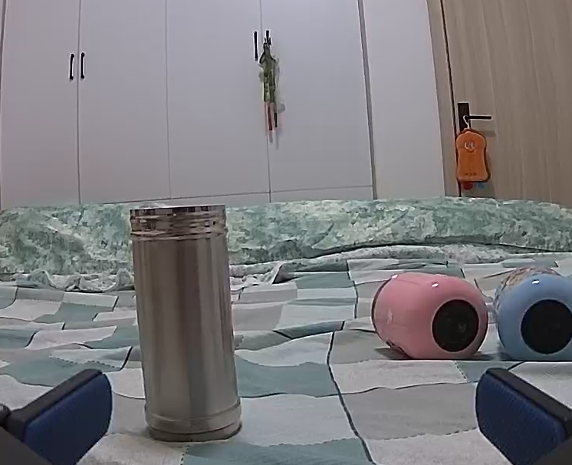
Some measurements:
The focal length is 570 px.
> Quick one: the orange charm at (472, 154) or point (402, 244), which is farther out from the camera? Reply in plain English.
The orange charm at (472, 154) is farther.
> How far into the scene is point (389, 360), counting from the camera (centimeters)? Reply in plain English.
Estimated at 50.0 centimeters.
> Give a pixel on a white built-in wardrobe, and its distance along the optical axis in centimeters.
(183, 28), 245.3 centimeters
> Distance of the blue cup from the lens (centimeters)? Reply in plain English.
Close to 43.6 centimeters.
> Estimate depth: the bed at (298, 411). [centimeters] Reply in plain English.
The depth is 38.1 centimeters.
